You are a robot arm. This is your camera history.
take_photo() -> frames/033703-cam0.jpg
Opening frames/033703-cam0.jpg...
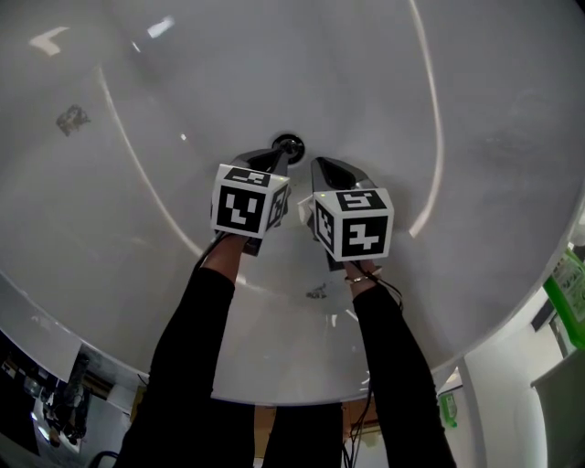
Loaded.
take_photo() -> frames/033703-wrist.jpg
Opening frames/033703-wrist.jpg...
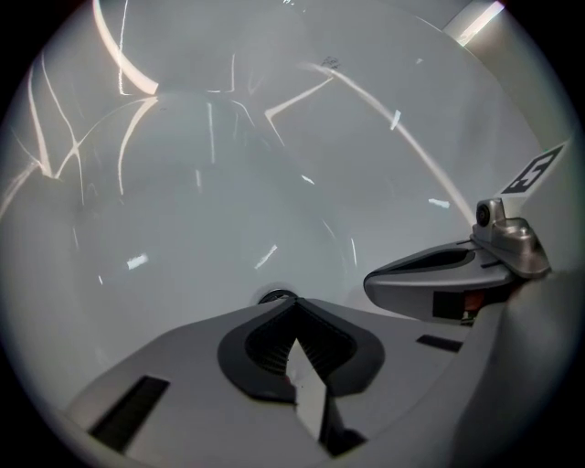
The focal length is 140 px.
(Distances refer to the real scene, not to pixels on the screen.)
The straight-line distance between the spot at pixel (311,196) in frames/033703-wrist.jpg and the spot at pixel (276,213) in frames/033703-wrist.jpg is 83 millimetres.
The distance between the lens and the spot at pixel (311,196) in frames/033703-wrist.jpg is 253 millimetres.
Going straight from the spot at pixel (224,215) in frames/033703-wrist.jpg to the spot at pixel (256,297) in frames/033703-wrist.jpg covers 112 millimetres.
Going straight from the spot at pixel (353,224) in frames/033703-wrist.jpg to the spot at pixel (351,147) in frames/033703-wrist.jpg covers 135 millimetres.
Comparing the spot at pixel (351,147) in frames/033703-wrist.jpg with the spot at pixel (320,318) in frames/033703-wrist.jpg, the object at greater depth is the spot at pixel (351,147) in frames/033703-wrist.jpg.
